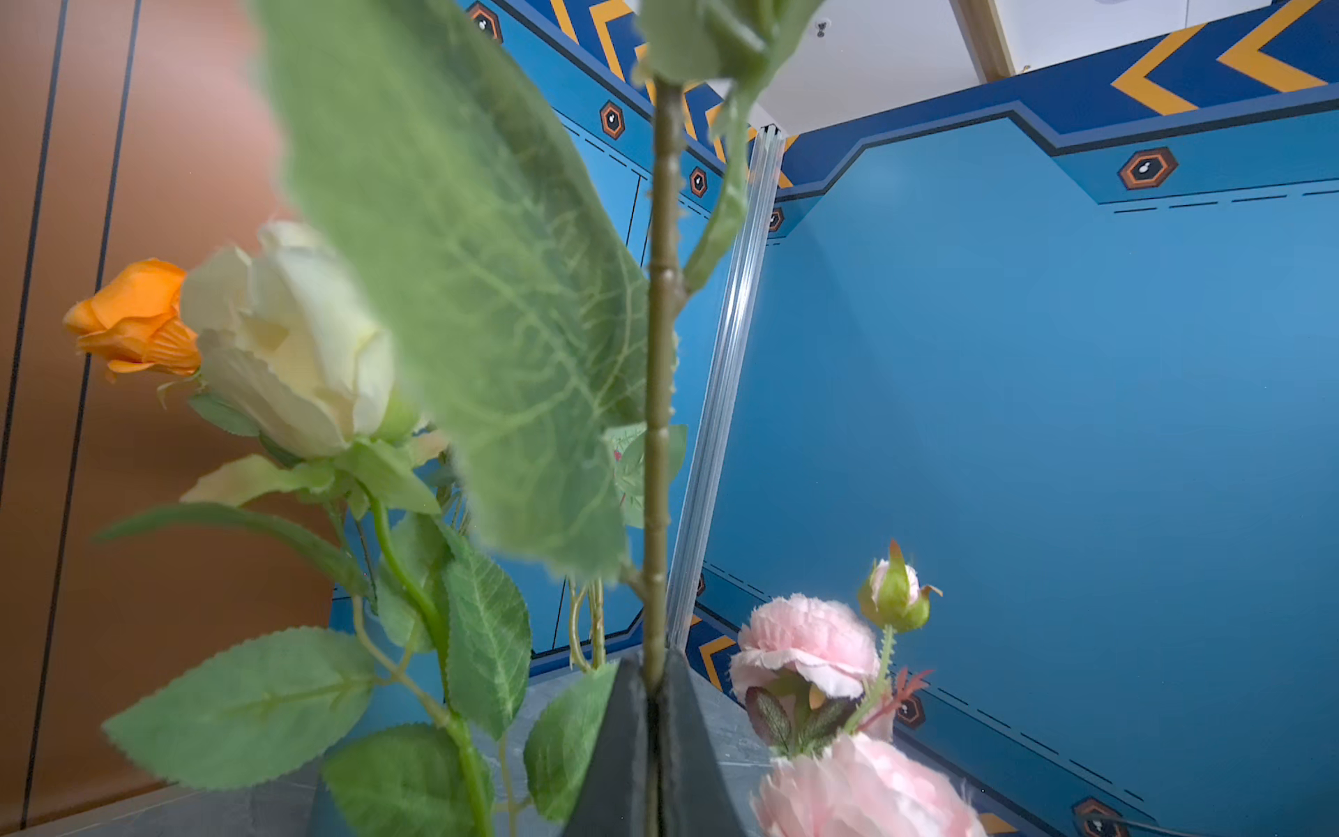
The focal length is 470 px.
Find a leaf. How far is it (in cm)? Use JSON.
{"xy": [253, 713], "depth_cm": 12.3}
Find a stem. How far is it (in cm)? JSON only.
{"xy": [471, 765], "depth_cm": 14.9}
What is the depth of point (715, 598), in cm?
89.6
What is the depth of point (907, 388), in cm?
69.1
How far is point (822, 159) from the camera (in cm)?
83.3
